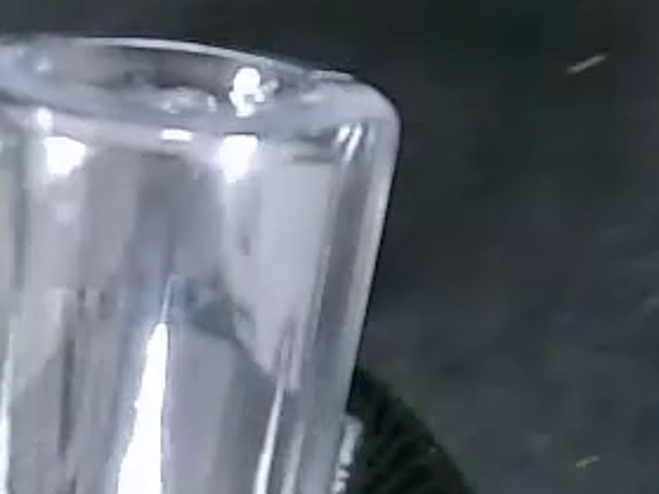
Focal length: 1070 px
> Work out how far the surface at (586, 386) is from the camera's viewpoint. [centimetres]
roughly 14.4 centimetres
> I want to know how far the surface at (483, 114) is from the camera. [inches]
roughly 5.3 inches
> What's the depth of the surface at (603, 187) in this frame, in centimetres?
roughly 13.6 centimetres
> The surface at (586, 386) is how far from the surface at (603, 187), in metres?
roughly 0.026 metres
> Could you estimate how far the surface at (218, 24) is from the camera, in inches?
roughly 5.2 inches
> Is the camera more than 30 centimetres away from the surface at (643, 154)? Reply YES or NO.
NO
